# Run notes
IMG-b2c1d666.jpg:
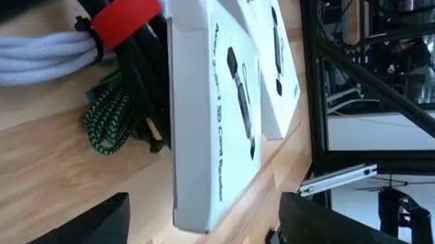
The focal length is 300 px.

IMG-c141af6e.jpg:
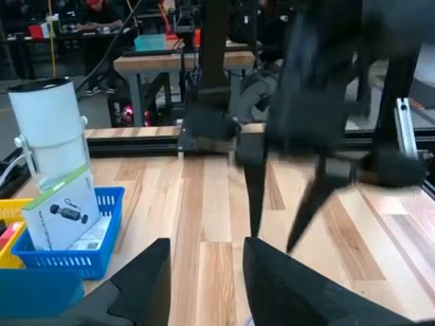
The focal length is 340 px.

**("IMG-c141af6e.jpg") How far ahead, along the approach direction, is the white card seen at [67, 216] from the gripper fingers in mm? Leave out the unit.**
324

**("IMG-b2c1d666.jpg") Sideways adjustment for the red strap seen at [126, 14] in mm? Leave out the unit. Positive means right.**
-32

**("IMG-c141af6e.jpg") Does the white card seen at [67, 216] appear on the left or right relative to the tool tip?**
left

